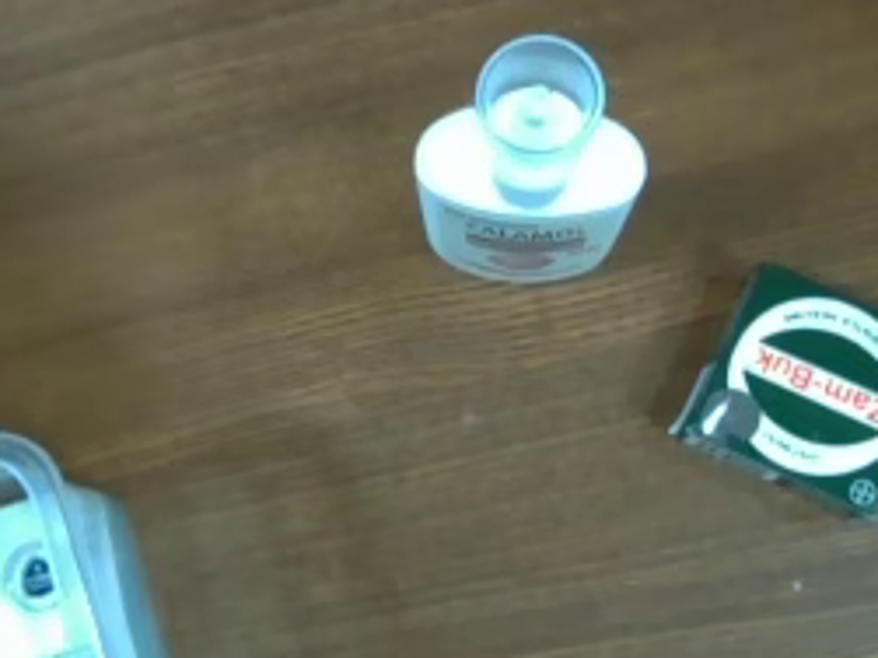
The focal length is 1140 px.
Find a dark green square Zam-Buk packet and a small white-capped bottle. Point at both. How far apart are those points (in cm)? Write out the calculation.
Dark green square Zam-Buk packet: pixel (806, 407), depth ≈ 35.7 cm
Small white-capped bottle: pixel (526, 162), depth ≈ 28.6 cm
Gap across the image ≈ 11.7 cm
Depth gap = 35.7 - 28.6 = 7.1 cm
Total distance = sqrt(gap across the image^2 + depth gap^2) = sqrt(11.7^2 + 7.1^2) = 13.7 cm
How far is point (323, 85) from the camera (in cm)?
42.0
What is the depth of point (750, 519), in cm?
37.9
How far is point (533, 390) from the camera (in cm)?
39.3
